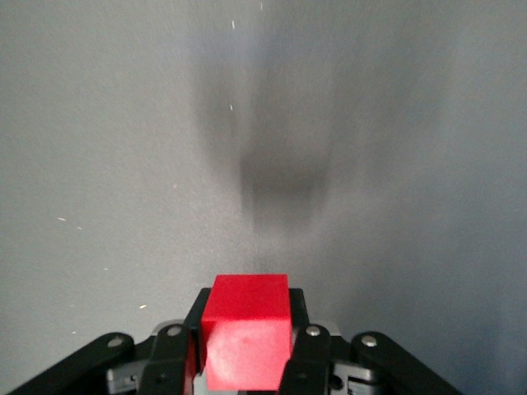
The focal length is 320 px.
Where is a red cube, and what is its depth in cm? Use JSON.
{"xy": [245, 339], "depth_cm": 11.6}
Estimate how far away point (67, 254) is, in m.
0.22
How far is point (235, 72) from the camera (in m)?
0.17
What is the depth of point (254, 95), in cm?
17.8
